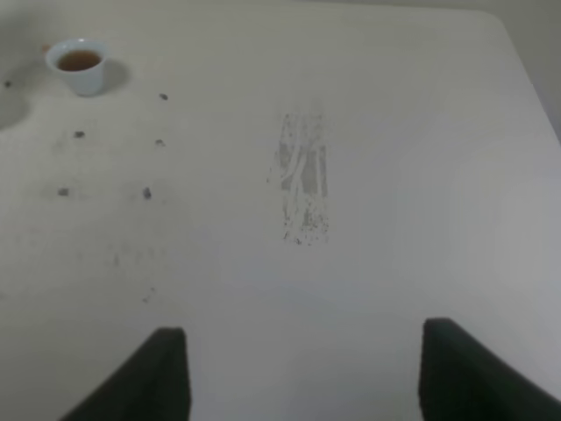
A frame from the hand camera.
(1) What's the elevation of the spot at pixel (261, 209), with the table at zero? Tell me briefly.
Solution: Its height is 0 millimetres.
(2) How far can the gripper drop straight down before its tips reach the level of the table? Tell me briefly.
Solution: I'd estimate 243 millimetres.
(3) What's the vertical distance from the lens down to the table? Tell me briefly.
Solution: The camera is at 353 millimetres.
